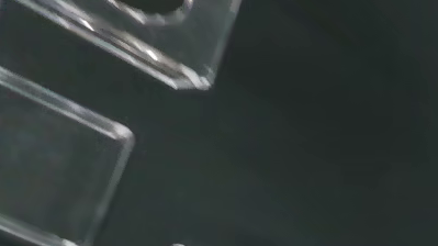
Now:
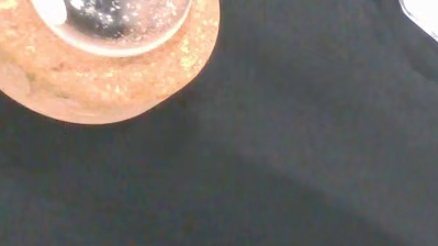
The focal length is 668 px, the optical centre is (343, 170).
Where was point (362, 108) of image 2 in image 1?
out of view
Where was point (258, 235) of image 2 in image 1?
out of view
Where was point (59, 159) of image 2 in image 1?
out of view
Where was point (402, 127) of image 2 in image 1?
out of view
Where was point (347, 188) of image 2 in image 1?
out of view
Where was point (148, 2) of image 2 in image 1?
out of view
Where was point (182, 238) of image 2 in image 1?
out of view
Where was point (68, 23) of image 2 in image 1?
out of view
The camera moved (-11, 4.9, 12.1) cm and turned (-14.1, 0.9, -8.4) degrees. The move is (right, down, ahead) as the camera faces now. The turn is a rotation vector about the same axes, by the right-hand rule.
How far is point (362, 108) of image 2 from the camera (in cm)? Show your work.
In image 1: out of view, so can't triangulate
Depth ≈ 30.6 cm
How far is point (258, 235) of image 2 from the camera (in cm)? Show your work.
In image 1: out of view, so can't triangulate
Depth ≈ 26.1 cm
